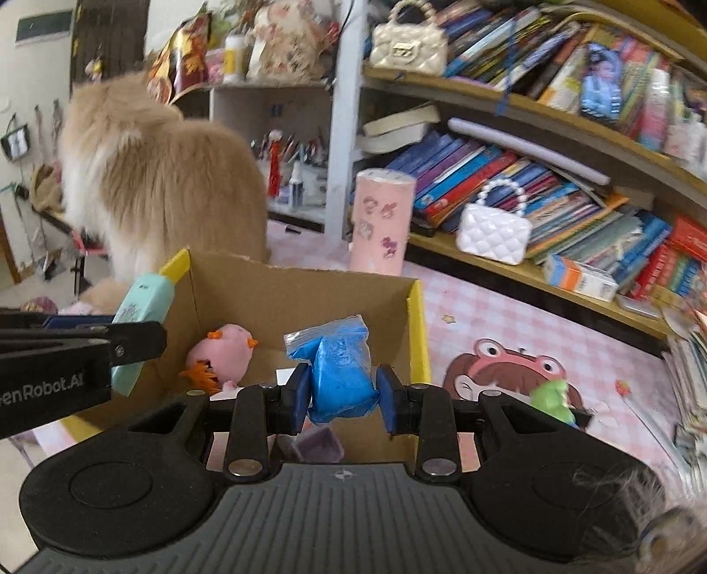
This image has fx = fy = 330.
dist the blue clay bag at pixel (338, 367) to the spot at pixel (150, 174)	35.0 centimetres
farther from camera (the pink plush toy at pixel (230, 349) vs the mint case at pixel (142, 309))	the pink plush toy
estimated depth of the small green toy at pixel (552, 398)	28.8 centimetres
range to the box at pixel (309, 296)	32.7 centimetres
